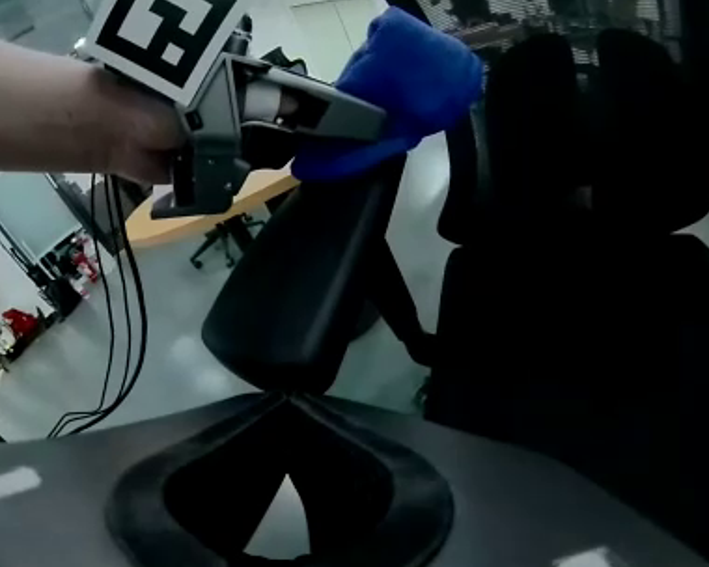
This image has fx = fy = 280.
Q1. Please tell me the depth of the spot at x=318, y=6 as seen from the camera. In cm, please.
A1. Approx. 404.3 cm.

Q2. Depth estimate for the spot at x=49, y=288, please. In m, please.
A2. Approx. 1.987 m.

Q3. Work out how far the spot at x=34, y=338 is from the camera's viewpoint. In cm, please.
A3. Approx. 198.7 cm.

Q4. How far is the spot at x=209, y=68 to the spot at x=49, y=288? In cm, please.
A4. Approx. 374.6 cm.

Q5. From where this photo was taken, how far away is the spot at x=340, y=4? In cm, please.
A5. Approx. 436.0 cm.

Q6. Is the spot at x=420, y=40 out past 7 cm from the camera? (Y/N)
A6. Y.

